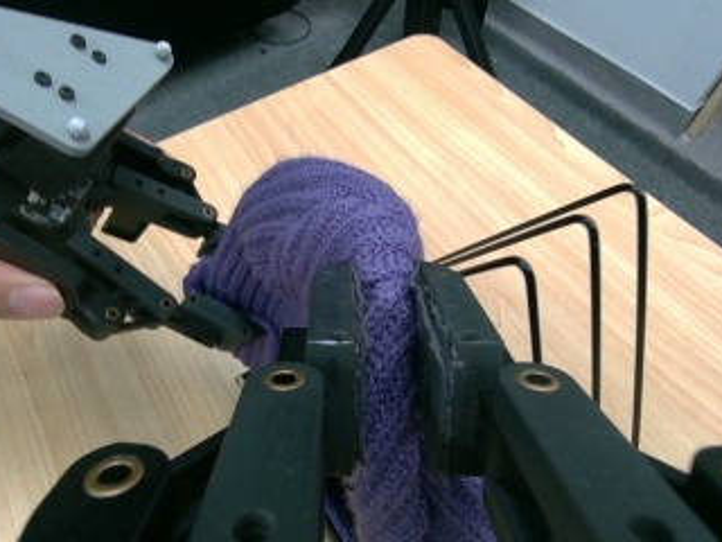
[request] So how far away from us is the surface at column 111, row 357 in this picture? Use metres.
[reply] About 0.334 m.
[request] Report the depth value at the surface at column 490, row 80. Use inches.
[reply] Somewhere near 19.6 in.
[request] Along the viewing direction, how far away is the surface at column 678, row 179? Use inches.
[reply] Approximately 48.2 in.
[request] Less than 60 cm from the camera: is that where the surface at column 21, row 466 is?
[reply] Yes
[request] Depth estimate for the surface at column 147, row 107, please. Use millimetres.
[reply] The surface at column 147, row 107 sits about 1418 mm away.
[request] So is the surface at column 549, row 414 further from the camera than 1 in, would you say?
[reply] Yes
